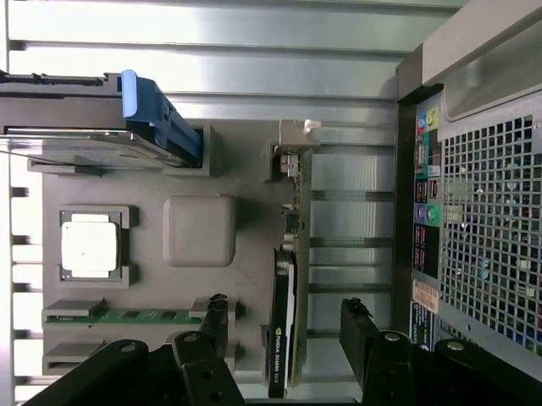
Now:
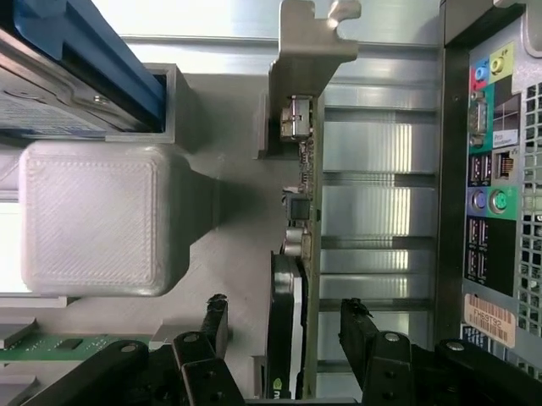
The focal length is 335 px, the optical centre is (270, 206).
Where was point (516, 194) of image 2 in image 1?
[439, 209]
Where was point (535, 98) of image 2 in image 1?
[448, 147]
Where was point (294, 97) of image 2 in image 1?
[288, 153]
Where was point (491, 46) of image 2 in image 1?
[428, 105]
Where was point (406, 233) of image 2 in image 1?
[373, 235]
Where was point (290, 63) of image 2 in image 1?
[285, 147]
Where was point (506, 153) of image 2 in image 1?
[435, 181]
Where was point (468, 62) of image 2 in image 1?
[415, 113]
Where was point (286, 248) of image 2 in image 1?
[284, 246]
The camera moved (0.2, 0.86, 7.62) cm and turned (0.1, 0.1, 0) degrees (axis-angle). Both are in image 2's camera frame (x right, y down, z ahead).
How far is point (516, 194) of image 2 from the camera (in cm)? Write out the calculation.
In image 1: (439, 209)
Lens distortion: small
Corrected for the turn = (439, 209) rotated by (-0.1, -0.1, 0) degrees = (438, 210)
Parallax in x = 438 - 516 = -78 px
Pixels from centre = 438 - 270 = 168 px
Depth = (focal length · move right - pixels from centre · move ahead) / parallax = (335 · 0.2 - 168 · 7.62) / (-78) = (67 - 1280.16) / (-78) = -1213.16 / (-78) = 15.6 cm
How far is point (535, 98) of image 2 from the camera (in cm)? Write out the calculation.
In image 1: (448, 147)
Lens distortion: small
Corrected for the turn = (448, 147) rotated by (-0.1, -0.1, 0) degrees = (447, 148)
Parallax in x = 447 - 535 = -88 px
Pixels from centre = 447 - 270 = 177 px
Depth = (focal length · move right - pixels from centre · move ahead) / parallax = (335 · 0.2 - 177 · 7.62) / (-88) = (67 - 1348.74) / (-88) = -1281.74 / (-88) = 14.6 cm
